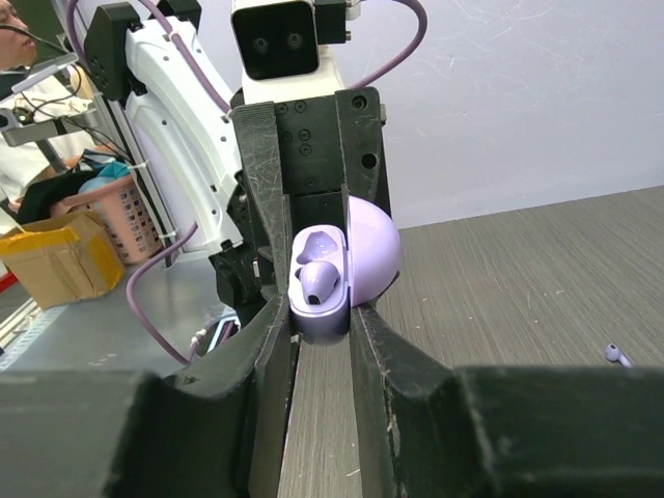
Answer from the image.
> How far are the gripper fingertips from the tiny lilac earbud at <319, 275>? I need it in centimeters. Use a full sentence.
The gap from the gripper tips to the tiny lilac earbud at <319, 275> is around 1.9 centimeters.
